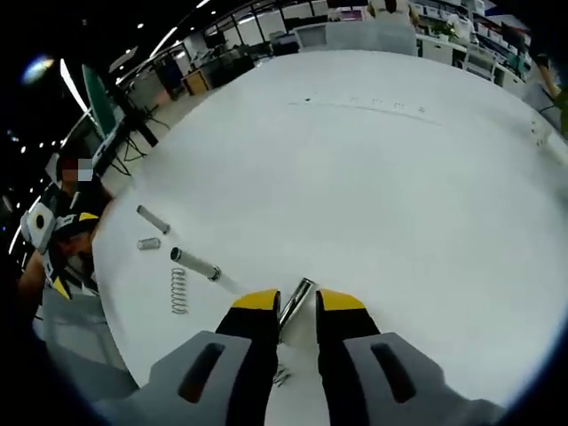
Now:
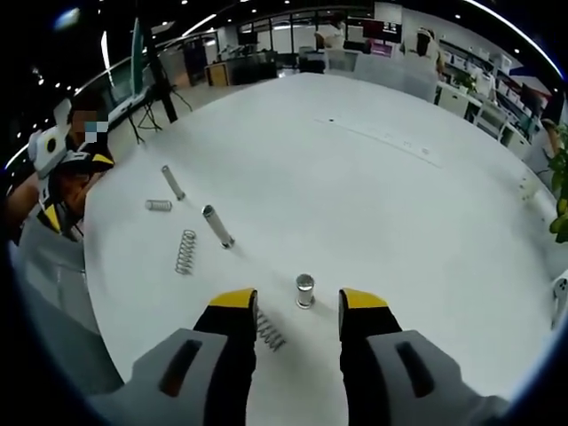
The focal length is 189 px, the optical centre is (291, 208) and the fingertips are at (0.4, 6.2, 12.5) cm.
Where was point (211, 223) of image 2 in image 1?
[185, 263]
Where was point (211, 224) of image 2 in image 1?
[184, 264]
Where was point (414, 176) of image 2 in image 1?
[414, 142]
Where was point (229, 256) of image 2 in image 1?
[217, 289]
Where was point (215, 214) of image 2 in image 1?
[185, 254]
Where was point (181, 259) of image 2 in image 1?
[175, 299]
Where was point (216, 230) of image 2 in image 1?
[195, 268]
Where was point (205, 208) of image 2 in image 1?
[172, 251]
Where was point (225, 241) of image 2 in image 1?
[211, 274]
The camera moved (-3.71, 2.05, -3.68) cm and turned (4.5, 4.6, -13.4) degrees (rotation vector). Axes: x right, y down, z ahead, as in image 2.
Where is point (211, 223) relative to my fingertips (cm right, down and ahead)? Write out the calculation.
Same point in image 1: (185, 263)
Lens distortion: too large to triangulate
Depth by eye ≈ 16.3 cm
Right of the camera ≈ -7.4 cm
Down from the camera ≈ 1.3 cm
Offset = (right, down, depth) - fingertips = (-7.4, 1.3, 16.3) - (0.4, 6.2, 12.5) = (-7.8, -4.9, 3.8) cm
Would closing now pinch that exact spot? no
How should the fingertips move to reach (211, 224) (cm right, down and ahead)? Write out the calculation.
Same point in image 1: (184, 264)
Lens distortion: too large to triangulate
Depth by eye ≈ 16.4 cm
Right of the camera ≈ -7.4 cm
Down from the camera ≈ 1.4 cm
Offset = (right, down, depth) - fingertips = (-7.4, 1.4, 16.4) - (0.4, 6.2, 12.5) = (-7.8, -4.8, 3.9) cm
Would closing now pinch that exact spot? no
